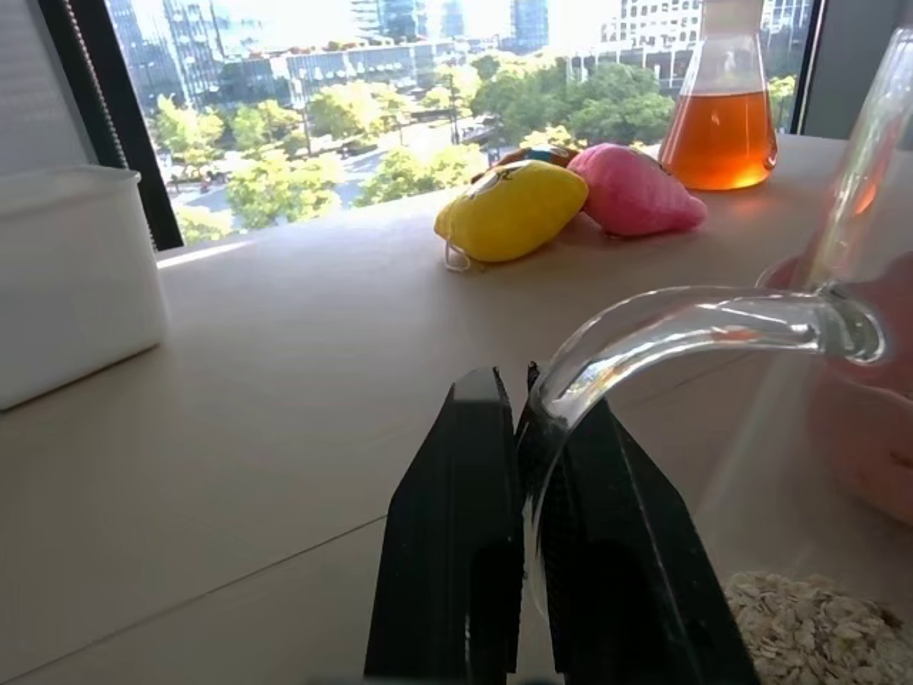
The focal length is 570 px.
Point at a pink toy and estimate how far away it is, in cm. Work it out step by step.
Location: (634, 189)
Edge pixels: (581, 153), (671, 232)
Span in pixels = √((671 - 581)² + (232 - 153)²) = 120 px
Real span ≈ 9.1 cm
Depth = focal length × real span / span in pixels = 570 × 9.1 / 120 = 43.2 cm
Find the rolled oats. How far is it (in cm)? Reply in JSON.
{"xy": [813, 628], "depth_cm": 15.1}
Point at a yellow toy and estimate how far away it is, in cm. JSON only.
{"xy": [512, 209], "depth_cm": 39.5}
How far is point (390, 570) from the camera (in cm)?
6.1
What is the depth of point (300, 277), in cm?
44.6
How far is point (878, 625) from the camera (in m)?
0.15
